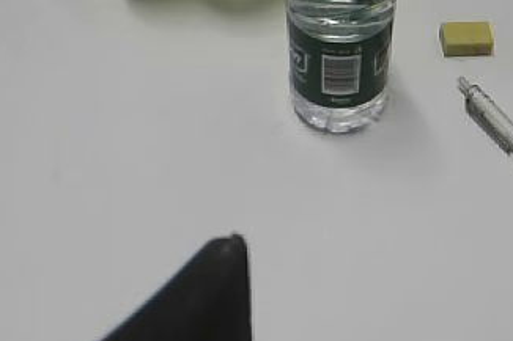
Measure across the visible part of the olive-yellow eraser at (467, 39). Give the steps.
True size ≈ 3.4 cm
Opposite edges: (441, 39), (493, 39)
Size in the image = 493 - 441 = 52 px
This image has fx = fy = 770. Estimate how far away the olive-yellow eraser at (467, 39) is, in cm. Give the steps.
Distance = focal length * true size / size in the image = 770 * 3.4 / 52 = 50.3 cm
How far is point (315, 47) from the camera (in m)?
0.40
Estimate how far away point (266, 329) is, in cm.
36.9
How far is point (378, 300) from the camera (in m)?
0.38
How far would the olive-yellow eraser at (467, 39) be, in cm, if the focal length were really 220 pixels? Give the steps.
Distance = focal length * true size / size in the image = 220 * 3.4 / 52 = 14.4 cm
